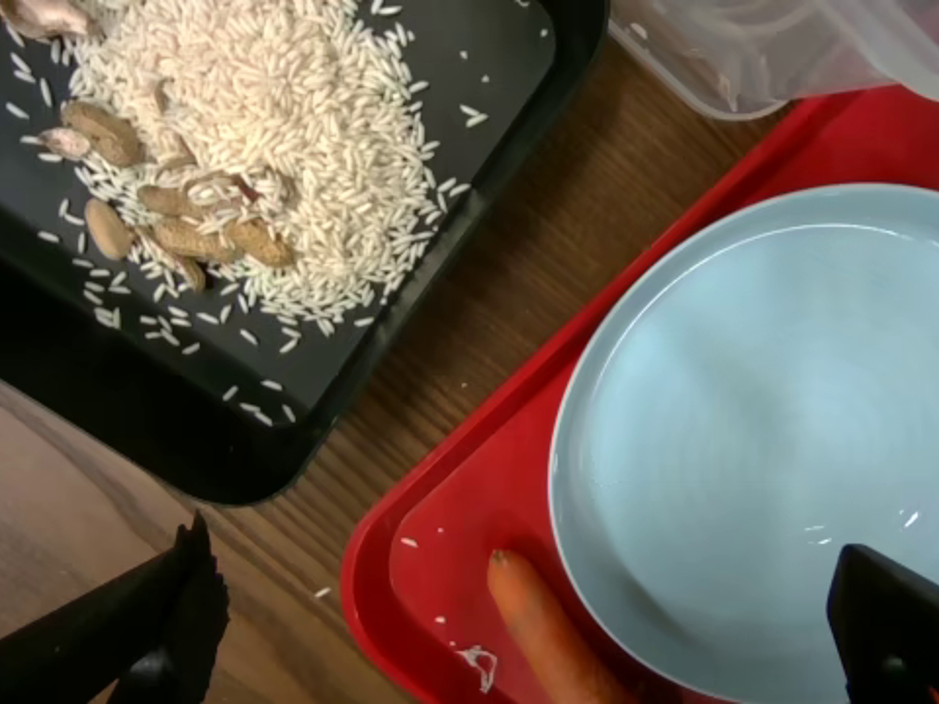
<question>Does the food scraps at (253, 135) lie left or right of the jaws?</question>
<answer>Left</answer>
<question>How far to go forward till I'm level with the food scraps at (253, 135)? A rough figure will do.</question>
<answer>Approx. 12 centimeters</answer>
